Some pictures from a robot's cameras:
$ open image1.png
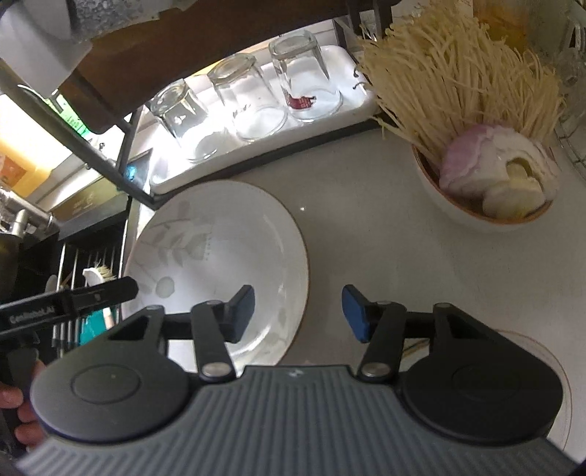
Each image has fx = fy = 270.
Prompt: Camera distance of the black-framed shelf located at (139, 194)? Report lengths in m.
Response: Around 0.273 m.

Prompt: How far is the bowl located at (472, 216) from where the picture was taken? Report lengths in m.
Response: Maybe 0.135 m.

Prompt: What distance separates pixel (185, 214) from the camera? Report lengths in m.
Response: 0.255 m, roughly.

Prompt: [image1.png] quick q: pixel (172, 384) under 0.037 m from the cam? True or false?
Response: false

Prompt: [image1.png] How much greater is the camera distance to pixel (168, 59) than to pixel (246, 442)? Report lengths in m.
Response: 0.181 m more distance.

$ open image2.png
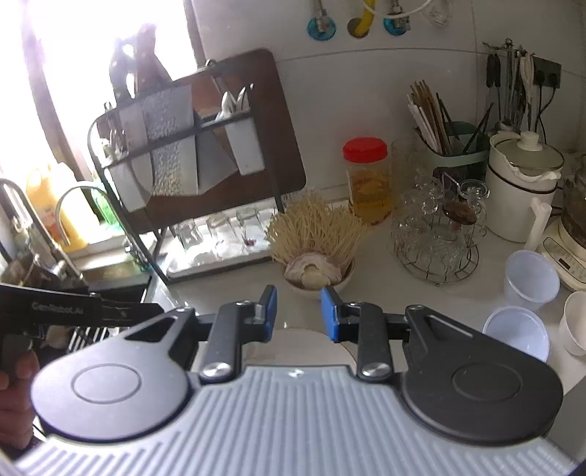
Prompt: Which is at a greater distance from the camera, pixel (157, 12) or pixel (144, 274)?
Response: Pixel (144, 274) is the farther one.

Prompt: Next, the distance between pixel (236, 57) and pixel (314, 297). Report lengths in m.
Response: Roughly 0.448 m.

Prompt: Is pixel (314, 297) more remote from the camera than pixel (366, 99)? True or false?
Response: false

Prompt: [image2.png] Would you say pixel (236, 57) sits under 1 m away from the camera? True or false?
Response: true

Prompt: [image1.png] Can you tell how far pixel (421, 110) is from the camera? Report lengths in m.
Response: It's about 0.146 m away.

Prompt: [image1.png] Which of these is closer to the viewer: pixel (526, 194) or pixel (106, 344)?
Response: Pixel (106, 344).

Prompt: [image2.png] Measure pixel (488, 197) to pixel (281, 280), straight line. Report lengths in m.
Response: Straight line: 0.456 m.

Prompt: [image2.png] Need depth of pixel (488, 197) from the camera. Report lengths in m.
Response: 0.459 m.

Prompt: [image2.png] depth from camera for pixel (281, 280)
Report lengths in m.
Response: Looks like 0.499 m.

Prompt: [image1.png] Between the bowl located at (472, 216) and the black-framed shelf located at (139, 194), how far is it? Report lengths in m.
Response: Estimated: 0.316 m.

